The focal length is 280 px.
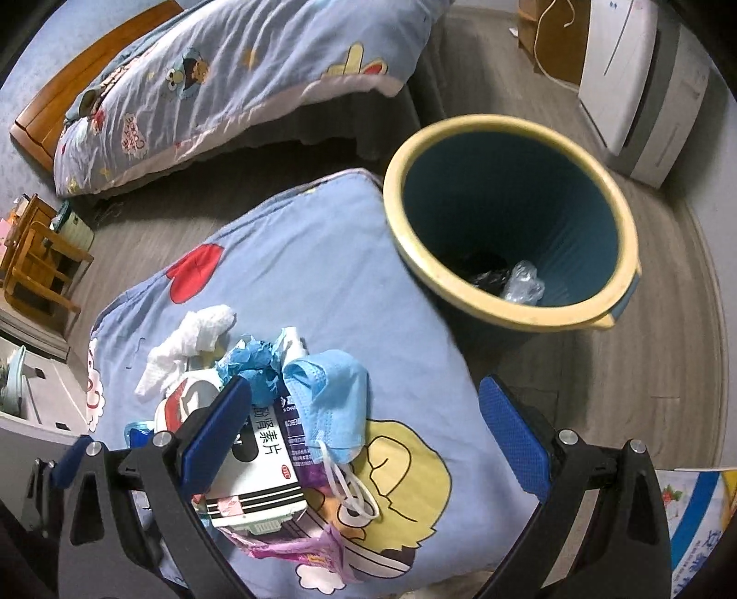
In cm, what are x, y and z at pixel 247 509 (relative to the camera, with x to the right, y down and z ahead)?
(-7.9, 13.9, 14.0)

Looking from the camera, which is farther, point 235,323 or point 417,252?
point 235,323

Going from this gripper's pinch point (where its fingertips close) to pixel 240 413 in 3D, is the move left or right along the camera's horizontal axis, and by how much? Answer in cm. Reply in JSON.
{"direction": "left", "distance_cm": 4.9}

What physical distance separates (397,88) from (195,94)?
45.3 centimetres

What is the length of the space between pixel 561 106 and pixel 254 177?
1.07 m

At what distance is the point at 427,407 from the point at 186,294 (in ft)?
0.94

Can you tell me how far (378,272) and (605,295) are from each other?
0.20 meters

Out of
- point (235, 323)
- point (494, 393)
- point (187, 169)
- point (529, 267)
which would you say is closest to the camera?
point (494, 393)

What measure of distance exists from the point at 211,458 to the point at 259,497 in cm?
11.7

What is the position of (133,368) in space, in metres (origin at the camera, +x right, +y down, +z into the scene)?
(-0.303, 0.087, 0.272)

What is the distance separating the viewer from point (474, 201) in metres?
0.37

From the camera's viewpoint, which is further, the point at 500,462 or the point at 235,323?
the point at 235,323

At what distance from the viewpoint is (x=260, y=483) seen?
0.16 metres

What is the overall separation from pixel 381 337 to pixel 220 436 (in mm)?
157

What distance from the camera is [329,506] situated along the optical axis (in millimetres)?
178

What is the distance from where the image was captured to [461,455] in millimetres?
173

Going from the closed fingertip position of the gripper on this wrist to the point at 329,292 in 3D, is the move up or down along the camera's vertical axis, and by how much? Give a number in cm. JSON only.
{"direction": "up", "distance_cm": 4.5}

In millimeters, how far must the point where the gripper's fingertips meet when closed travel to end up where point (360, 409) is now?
70

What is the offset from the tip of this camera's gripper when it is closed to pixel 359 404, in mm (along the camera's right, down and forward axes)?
(-4, 34, 59)

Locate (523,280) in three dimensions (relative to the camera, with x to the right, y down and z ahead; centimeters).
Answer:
(24.9, -3.3, 39.2)

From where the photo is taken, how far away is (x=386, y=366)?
212 mm

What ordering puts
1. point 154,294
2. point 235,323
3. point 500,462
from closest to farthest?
point 500,462 < point 235,323 < point 154,294

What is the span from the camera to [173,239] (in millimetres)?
708

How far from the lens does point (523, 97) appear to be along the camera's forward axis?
674 millimetres

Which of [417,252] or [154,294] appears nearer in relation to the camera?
[417,252]

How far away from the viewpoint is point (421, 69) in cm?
32.8

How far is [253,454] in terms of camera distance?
0.553 feet
